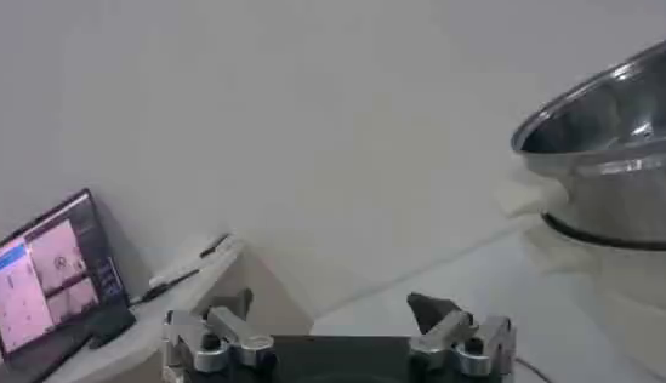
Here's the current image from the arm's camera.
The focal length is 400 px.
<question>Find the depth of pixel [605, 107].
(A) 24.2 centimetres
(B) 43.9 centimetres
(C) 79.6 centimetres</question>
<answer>B</answer>
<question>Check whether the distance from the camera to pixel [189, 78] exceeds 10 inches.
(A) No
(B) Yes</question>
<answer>B</answer>
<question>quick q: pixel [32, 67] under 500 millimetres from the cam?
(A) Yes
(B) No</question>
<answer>B</answer>
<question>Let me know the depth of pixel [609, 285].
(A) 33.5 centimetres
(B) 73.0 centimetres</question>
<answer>A</answer>
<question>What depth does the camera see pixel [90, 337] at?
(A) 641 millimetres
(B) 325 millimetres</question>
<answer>A</answer>
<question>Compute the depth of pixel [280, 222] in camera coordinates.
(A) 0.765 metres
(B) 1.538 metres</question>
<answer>A</answer>
